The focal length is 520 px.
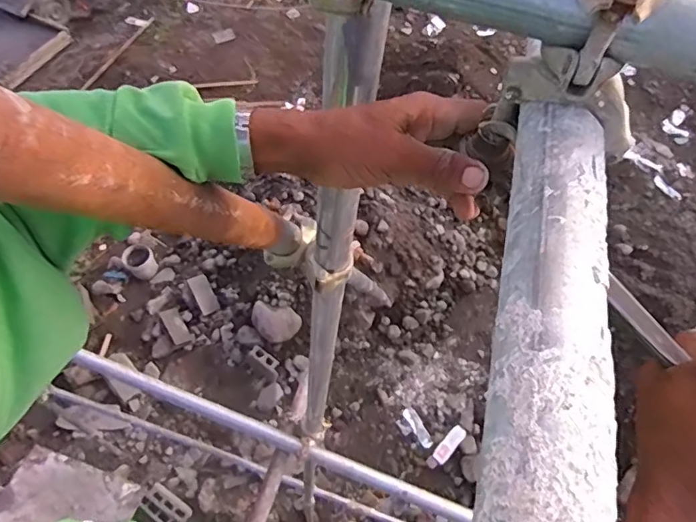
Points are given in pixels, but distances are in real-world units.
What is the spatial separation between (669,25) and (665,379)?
0.635 ft

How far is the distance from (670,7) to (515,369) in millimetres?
192

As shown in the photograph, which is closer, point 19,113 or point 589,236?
point 19,113

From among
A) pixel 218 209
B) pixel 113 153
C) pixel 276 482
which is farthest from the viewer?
pixel 276 482

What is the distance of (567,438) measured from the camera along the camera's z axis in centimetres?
18.2

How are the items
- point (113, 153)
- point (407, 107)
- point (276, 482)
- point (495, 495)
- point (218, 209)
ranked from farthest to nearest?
1. point (276, 482)
2. point (218, 209)
3. point (407, 107)
4. point (113, 153)
5. point (495, 495)

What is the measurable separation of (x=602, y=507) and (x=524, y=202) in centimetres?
14.8

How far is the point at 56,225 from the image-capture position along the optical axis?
380 mm

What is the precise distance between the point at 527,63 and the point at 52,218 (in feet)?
1.10

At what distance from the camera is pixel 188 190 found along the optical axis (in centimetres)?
37.3

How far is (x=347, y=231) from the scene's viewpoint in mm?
644

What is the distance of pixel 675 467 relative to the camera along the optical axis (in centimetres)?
28.2

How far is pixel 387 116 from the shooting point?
35.9 cm

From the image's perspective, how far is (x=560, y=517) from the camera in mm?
166

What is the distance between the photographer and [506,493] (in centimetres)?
17.7

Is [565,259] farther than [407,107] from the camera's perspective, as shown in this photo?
No

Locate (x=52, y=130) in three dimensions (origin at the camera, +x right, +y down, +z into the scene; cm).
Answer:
(-13.1, -5.8, 23.6)

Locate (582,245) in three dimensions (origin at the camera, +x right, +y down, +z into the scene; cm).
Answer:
(10.9, -0.7, 23.8)

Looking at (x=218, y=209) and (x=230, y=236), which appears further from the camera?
(x=230, y=236)

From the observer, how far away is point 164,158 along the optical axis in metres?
0.35

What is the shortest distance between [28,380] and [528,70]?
1.270 ft

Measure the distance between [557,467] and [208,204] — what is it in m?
0.32

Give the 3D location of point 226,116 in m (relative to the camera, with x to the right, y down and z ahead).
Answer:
(-0.084, -0.100, 0.364)
